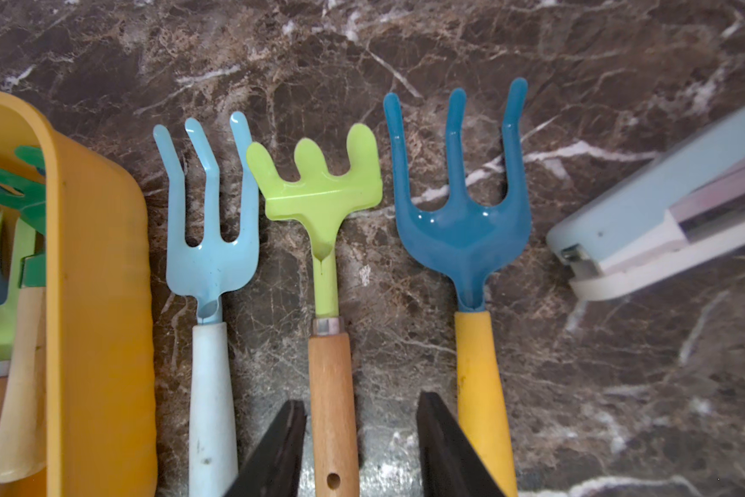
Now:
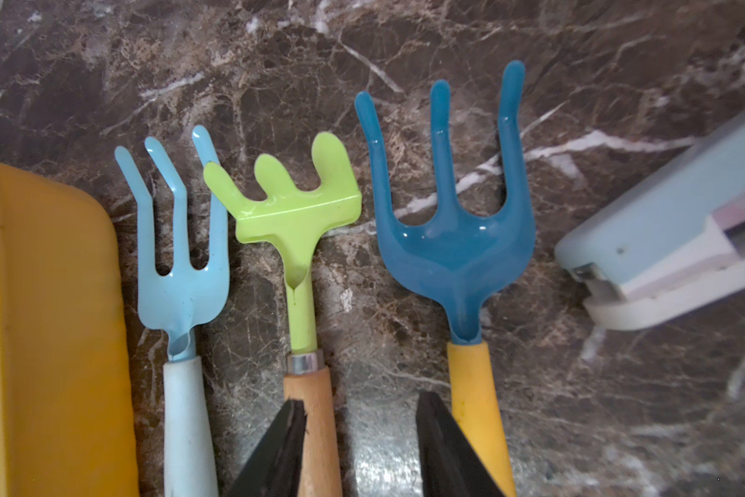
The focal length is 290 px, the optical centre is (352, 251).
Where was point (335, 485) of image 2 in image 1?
[352, 436]
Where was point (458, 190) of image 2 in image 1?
[467, 184]
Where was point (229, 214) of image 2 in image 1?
[260, 193]
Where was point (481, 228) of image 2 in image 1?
[485, 215]
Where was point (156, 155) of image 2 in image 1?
[194, 136]
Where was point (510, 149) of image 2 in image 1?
[512, 151]
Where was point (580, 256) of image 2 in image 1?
[567, 239]
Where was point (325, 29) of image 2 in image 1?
[355, 37]
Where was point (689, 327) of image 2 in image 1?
[651, 305]
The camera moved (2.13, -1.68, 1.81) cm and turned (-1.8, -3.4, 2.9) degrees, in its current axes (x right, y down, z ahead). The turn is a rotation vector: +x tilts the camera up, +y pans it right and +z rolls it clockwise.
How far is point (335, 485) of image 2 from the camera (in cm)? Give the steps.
Same point in image 1: (352, 436)
Lens distortion: small, but non-square pixels can throw off triangulation
Depth ~ 13.4 cm
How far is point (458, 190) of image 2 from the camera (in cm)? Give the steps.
Same point in image 1: (467, 184)
Lens distortion: small
With the camera's turn undone = (467, 184) rotated by (1.8, 3.4, -2.9) degrees = (485, 166)
Shift in x = 485 - 458 = 27 px
Pixels from centre = 485 - 352 = 133 px
Depth = (focal length * move right - pixels from centre * move ahead) / shift = (290 * 2.13 - 133 * 1.81) / 27 = (617.7 - 240.73) / 27 = 376.97 / 27 = 14.0 cm
